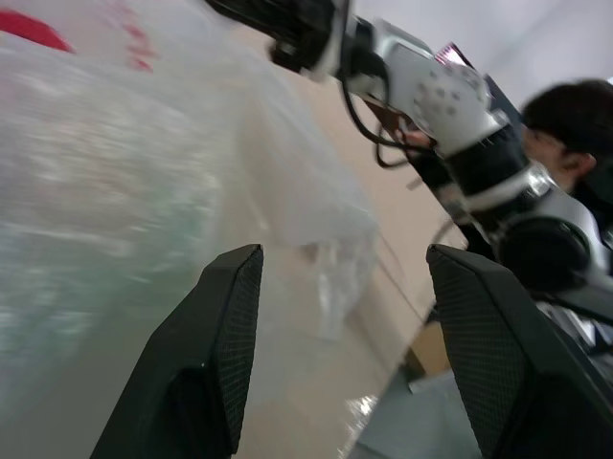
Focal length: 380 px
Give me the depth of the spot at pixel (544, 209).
266mm
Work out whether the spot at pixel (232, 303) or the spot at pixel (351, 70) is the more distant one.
The spot at pixel (351, 70)
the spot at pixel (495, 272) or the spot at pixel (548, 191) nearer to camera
The spot at pixel (495, 272)
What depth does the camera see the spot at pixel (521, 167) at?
280mm
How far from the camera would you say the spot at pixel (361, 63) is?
279mm
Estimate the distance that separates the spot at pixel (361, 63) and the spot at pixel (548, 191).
167mm
